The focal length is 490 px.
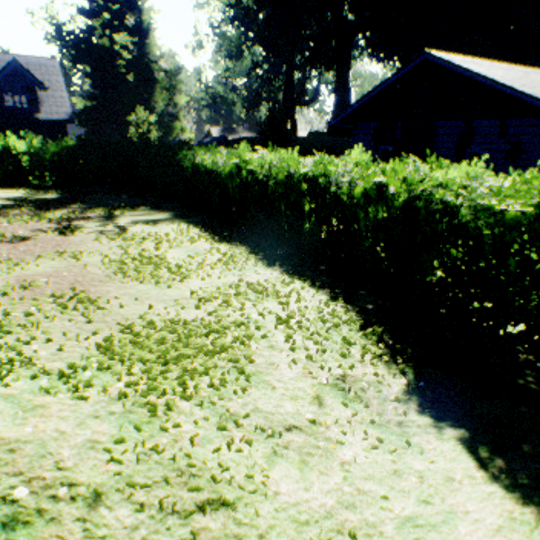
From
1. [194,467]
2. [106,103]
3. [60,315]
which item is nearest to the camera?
[194,467]

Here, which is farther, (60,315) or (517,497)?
(60,315)

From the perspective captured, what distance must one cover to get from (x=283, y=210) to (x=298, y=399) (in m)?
8.10

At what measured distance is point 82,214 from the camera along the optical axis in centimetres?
1885

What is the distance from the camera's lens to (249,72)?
257 ft

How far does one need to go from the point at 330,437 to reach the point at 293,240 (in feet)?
27.0

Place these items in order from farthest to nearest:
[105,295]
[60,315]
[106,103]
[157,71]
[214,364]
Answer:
[157,71] → [106,103] → [105,295] → [60,315] → [214,364]

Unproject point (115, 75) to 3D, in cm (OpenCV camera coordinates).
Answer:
(-1958, -2481, 7090)

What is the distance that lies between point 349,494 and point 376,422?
4.53 ft

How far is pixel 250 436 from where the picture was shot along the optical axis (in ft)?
17.1

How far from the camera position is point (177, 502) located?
4.24 m

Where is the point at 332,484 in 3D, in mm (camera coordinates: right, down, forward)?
(651, 2233, 4830)

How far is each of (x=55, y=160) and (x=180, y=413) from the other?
26.7 meters

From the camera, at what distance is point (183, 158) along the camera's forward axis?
21062 mm

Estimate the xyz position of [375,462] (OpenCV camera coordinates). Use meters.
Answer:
(1.19, 2.17, 5.20)

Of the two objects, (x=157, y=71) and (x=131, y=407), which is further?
(x=157, y=71)

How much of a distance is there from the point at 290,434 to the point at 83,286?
5.81 m

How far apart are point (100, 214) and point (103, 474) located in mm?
15525

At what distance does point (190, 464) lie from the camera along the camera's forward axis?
467 centimetres

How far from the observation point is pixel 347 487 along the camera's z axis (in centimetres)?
480

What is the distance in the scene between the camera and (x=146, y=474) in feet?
14.6

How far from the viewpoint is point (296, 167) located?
1279cm

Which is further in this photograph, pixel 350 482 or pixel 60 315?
pixel 60 315
